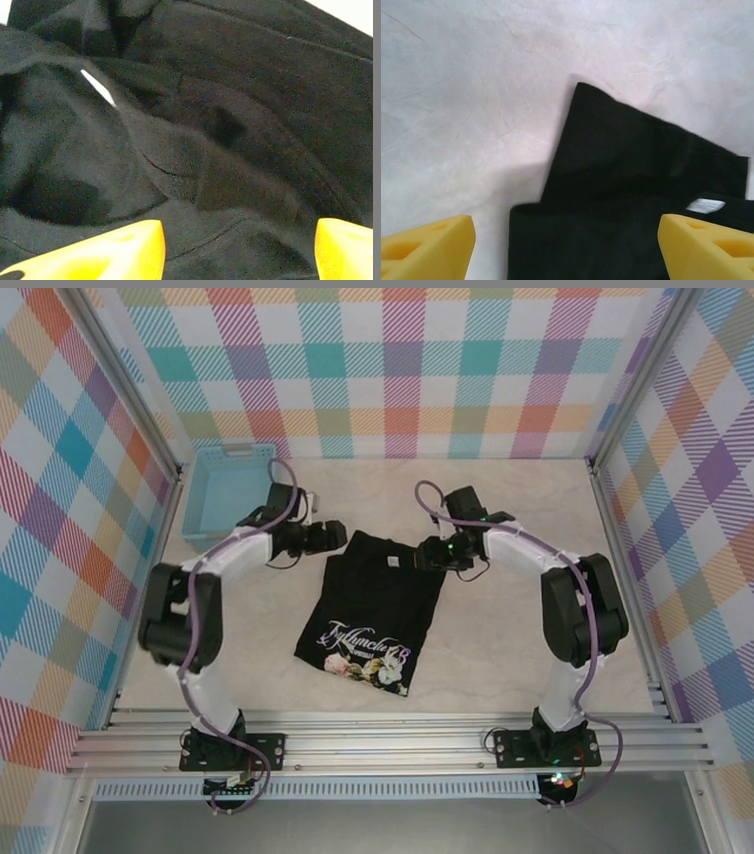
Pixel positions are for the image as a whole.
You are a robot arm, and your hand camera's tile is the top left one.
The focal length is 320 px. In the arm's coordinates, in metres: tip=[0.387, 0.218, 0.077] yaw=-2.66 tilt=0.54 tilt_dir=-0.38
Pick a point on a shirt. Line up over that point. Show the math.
Shirt: at (246, 84)
Going straight down, the gripper lands at: (276, 194)
Error right in the image ≈ -0.018 m
Error up in the image ≈ 0.048 m
Image right, in the arm's axes = (cos(yaw), sin(yaw)) = (cos(-2.66), sin(-2.66)) = (-0.886, -0.463)
Image up, in the arm's axes = (-sin(yaw), cos(yaw)) = (0.463, -0.886)
Move = error right * image right + error up * image up = -0.018 * (-0.886, -0.463) + 0.048 * (0.463, -0.886) = (0.038, -0.034) m
Goal = tip + move = (0.387, 0.218) + (0.038, -0.034) = (0.425, 0.184) m
Distance to move = sqrt(0.038^2 + (-0.034)^2) = 0.051 m
Lined up before moving (within 0.02 m)? 0.051 >= 0.02, so no
